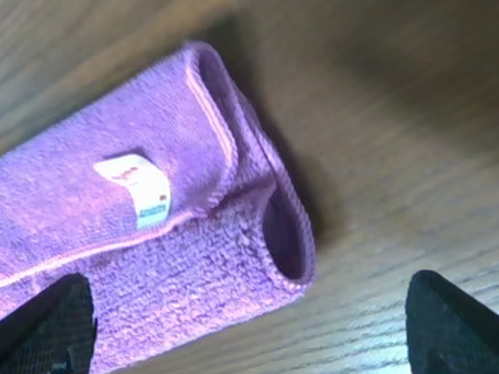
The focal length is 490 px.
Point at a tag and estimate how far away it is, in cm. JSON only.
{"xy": [128, 171], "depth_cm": 19.4}
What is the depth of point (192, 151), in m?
0.179
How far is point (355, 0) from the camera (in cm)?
16.8
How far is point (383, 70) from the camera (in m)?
0.163
